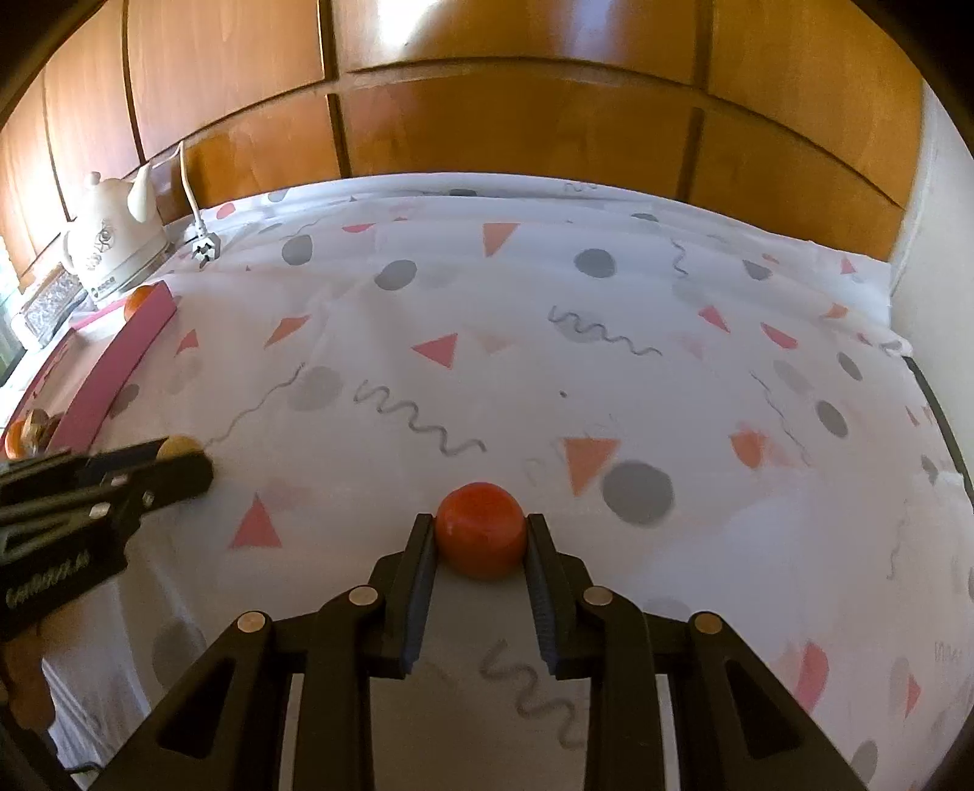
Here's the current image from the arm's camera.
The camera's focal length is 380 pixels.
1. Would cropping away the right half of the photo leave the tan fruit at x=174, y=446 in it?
yes
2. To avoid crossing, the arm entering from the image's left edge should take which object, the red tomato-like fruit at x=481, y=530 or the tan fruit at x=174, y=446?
the tan fruit
